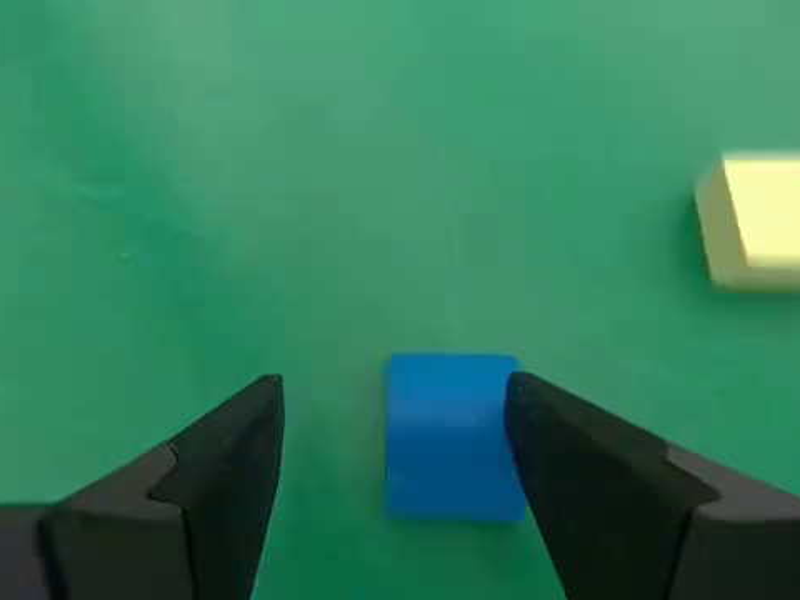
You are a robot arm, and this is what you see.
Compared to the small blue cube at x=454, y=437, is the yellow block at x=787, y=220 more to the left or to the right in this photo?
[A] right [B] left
[A]
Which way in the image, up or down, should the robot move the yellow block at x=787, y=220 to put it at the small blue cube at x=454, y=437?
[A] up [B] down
[B]
